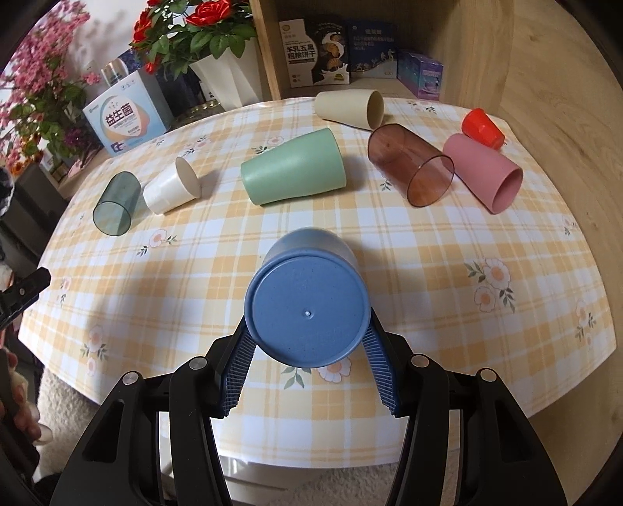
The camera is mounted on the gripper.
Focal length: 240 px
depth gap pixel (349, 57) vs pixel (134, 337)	28 cm
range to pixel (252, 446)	14 cm
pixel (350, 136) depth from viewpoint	34 cm
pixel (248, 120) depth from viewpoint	41 cm
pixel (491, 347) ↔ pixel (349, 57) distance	72 cm
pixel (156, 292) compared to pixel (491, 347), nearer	pixel (491, 347)
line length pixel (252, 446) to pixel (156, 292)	19 cm
